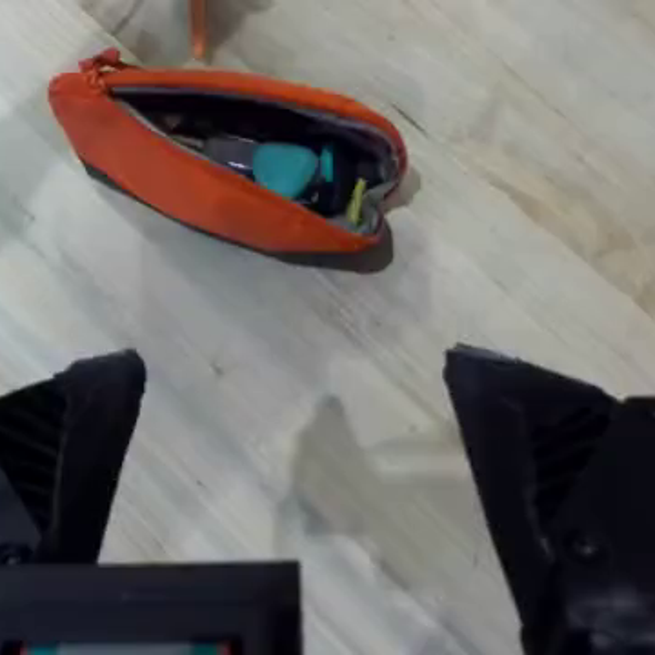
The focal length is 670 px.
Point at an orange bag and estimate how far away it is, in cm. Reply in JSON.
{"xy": [122, 106], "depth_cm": 38.7}
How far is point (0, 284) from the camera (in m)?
0.490
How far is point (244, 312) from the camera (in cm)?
45.2
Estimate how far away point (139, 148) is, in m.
0.400
